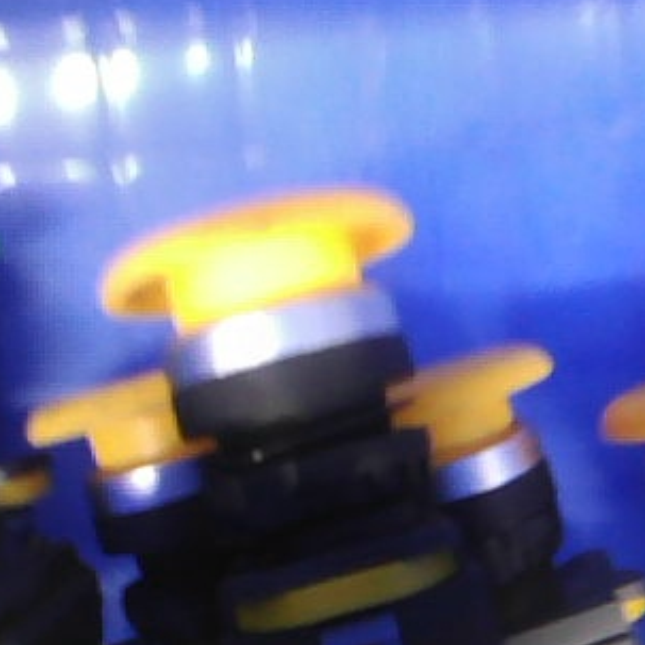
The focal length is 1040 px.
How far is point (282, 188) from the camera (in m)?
0.177
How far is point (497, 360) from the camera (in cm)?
14.5
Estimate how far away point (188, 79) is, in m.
0.178
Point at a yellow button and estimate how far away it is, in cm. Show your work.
Position in the image: (286, 247)
Edge pixels: (103, 298), (409, 215)
Size in pixels = sqrt((409 - 103)^2 + (298 - 215)^2) = 317 px
True size: about 3.7 cm
Depth = focal length * true size / size in pixels = 1040 * 3.7 / 317 = 12.1 cm
